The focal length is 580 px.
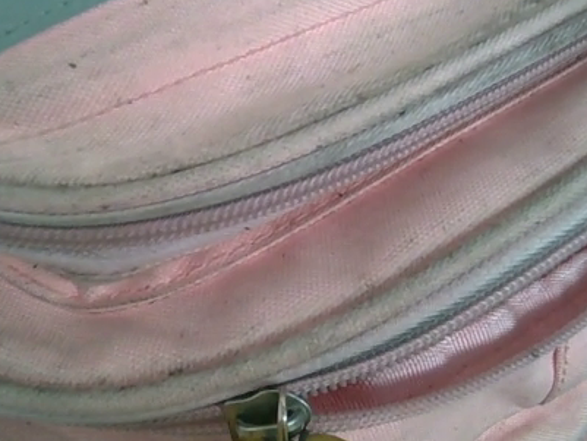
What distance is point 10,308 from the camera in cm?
9.9

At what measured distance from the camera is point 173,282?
0.100 m

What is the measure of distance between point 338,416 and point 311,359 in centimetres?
1.5

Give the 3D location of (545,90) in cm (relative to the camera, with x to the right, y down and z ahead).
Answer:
(4.9, -2.5, 11.4)

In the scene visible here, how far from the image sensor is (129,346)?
0.095 m

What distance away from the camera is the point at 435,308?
0.098 meters

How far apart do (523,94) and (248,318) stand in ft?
0.223

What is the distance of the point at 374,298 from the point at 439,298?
0.011 metres

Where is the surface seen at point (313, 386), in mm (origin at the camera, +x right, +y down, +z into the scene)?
(3, 28, 95)

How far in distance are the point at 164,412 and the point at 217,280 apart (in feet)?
0.079

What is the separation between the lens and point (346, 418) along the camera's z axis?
0.332 feet

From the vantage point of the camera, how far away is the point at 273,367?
0.093 m

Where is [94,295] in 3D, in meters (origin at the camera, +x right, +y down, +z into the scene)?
(-0.035, 0.013, 0.099)

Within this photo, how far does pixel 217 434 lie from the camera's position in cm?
9.8

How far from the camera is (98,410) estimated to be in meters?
0.093

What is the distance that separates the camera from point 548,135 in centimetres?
10.9
